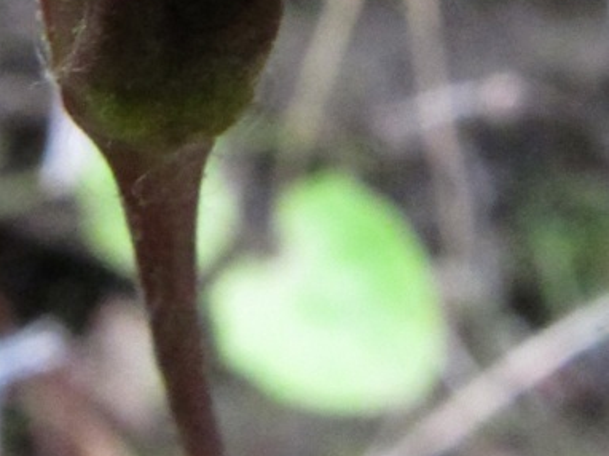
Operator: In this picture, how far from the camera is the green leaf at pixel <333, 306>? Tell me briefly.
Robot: Roughly 8.3 centimeters.
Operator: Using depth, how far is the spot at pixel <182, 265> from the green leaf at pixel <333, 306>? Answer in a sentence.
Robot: My estimate is 3.4 centimeters.
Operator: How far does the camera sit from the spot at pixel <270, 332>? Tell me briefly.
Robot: Roughly 8.1 centimeters from the viewpoint.
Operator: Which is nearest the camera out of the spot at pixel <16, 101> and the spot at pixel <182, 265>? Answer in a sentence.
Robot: The nearer one is the spot at pixel <182, 265>.
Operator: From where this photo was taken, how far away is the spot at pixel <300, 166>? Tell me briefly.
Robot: Looks like 9.1 centimeters.
